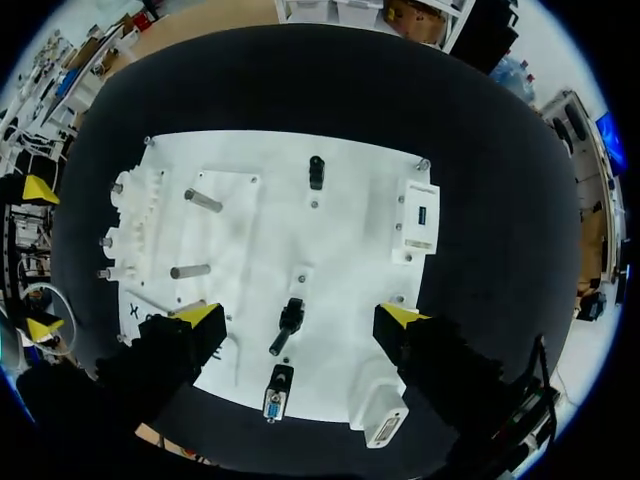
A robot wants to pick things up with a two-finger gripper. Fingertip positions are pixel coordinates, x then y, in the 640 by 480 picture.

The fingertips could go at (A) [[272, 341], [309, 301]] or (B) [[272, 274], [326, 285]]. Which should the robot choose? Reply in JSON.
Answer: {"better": "A", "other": "misses"}

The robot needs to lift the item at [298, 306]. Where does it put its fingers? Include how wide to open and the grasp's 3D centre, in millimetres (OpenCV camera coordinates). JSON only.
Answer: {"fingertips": [[265, 315], [317, 326]], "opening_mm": 36, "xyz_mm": [-12, 58, 132]}

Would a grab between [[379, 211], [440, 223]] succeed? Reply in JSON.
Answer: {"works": true}

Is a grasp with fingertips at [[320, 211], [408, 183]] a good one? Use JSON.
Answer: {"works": false, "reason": "finger_hits_object"}

